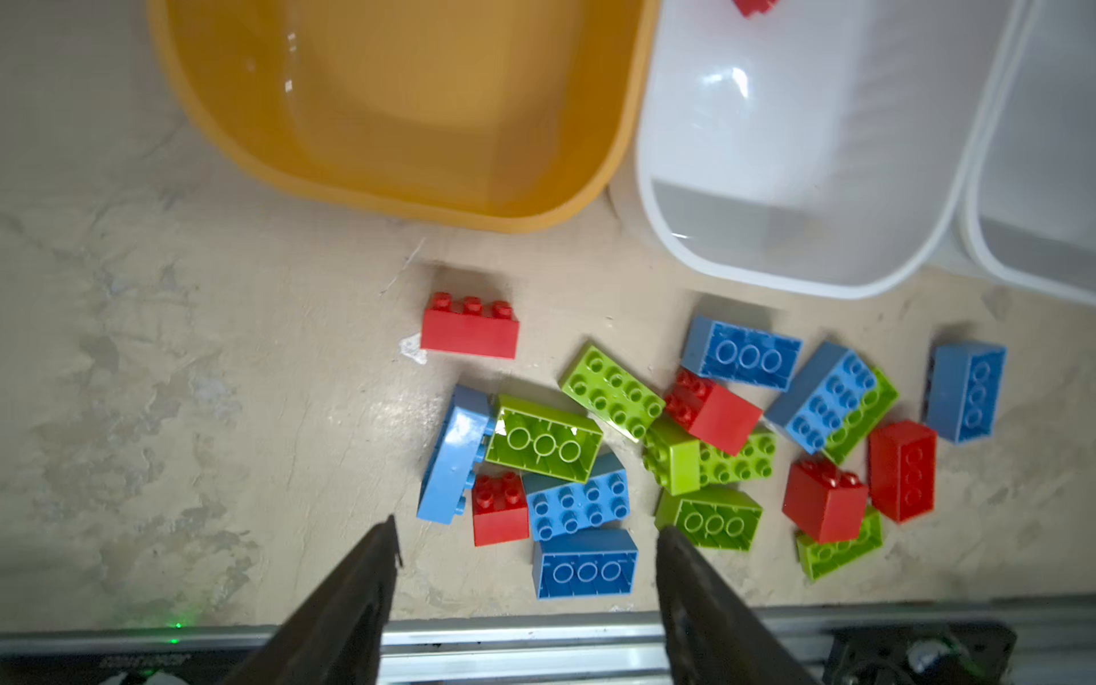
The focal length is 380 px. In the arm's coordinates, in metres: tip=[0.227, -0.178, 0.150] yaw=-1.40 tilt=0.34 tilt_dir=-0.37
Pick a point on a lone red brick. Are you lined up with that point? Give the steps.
Lone red brick: at (470, 330)
Where the gripper would land: (479, 380)
Error right in the image ≈ -0.006 m
Error up in the image ≈ 0.035 m
Image right, in the arm's axes = (cos(yaw), sin(yaw)) = (cos(-1.40), sin(-1.40)) = (0.170, -0.985)
Image up, in the arm's axes = (-sin(yaw), cos(yaw)) = (0.985, 0.170)
Move = error right · image right + error up · image up = -0.006 · (0.170, -0.985) + 0.035 · (0.985, 0.170) = (0.033, 0.012) m
New position = tip + move = (0.227, -0.178) + (0.033, 0.012) = (0.260, -0.166) m
Length of the move = √(0.033² + 0.012²) = 0.035 m
Lined up (within 0.02 m)? 0.035 ≥ 0.02, so no
